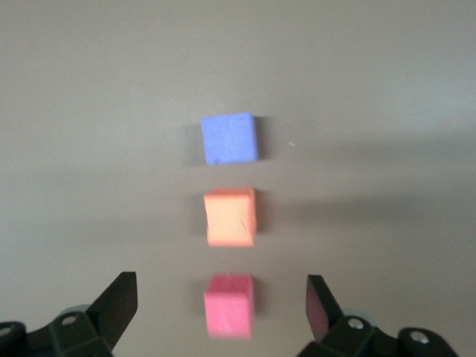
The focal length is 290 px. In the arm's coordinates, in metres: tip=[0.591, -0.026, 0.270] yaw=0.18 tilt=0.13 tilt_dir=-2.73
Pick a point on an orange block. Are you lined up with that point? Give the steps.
Orange block: pixel (230, 216)
Spot straight below the gripper: (252, 210)
Offset right in the image: about -0.028 m
Offset up in the image: about -0.007 m
Image right, in the arm's axes = (cos(yaw), sin(yaw)) = (cos(0.18), sin(0.18)) = (0.984, 0.179)
Image up, in the arm's axes = (-sin(yaw), cos(yaw)) = (-0.179, 0.984)
Move = offset right * image right + offset up * image up = -0.028 * (0.984, 0.179) + (-0.007) * (-0.179, 0.984) = (-0.026, -0.012) m
Goal = tip + move = (0.591, -0.026) + (-0.026, -0.012) = (0.565, -0.038) m
Distance to move = sqrt((-0.026)^2 + (-0.012)^2) = 0.029 m
Lined up (within 0.02 m)? 0.029 >= 0.02, so no
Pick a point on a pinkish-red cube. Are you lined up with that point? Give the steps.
Pinkish-red cube: pixel (230, 304)
Spot straight below the gripper: (252, 210)
Offset right in the image: about -0.032 m
Offset up in the image: about -0.129 m
Image right, in the arm's axes = (cos(yaw), sin(yaw)) = (cos(0.18), sin(0.18)) = (0.984, 0.179)
Image up, in the arm's axes = (-sin(yaw), cos(yaw)) = (-0.179, 0.984)
Move = offset right * image right + offset up * image up = -0.032 * (0.984, 0.179) + (-0.129) * (-0.179, 0.984) = (-0.008, -0.133) m
Goal = tip + move = (0.591, -0.026) + (-0.008, -0.133) = (0.583, -0.159) m
Distance to move = sqrt((-0.008)^2 + (-0.133)^2) = 0.133 m
Lined up (within 0.02 m)? 0.133 >= 0.02, so no
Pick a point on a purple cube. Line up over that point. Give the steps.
Purple cube: pixel (230, 138)
Spot straight below the gripper: (252, 210)
Offset right in the image: about -0.025 m
Offset up in the image: about 0.092 m
Image right, in the arm's axes = (cos(yaw), sin(yaw)) = (cos(0.18), sin(0.18)) = (0.984, 0.179)
Image up, in the arm's axes = (-sin(yaw), cos(yaw)) = (-0.179, 0.984)
Move = offset right * image right + offset up * image up = -0.025 * (0.984, 0.179) + 0.092 * (-0.179, 0.984) = (-0.041, 0.086) m
Goal = tip + move = (0.591, -0.026) + (-0.041, 0.086) = (0.550, 0.060) m
Distance to move = sqrt((-0.041)^2 + 0.086^2) = 0.095 m
Lined up before the move (within 0.02 m)? 0.095 >= 0.02, so no
